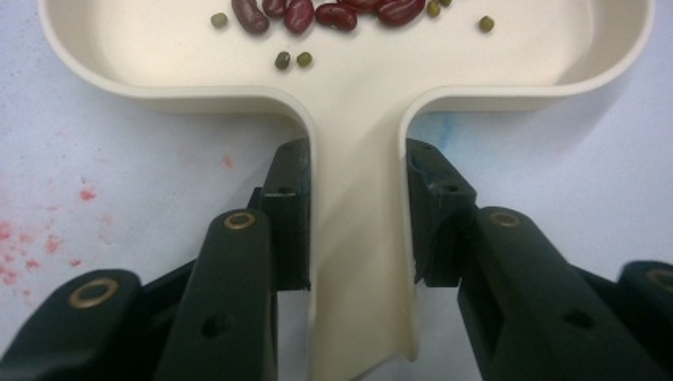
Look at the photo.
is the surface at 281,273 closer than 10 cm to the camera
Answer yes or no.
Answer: Yes
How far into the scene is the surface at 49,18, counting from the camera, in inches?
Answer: 3.4 in
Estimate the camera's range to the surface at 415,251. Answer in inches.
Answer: 3.2 in
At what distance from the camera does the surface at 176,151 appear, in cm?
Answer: 11.1 cm
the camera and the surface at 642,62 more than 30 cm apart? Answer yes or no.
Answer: No
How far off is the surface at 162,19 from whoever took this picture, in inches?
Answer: 4.2 in
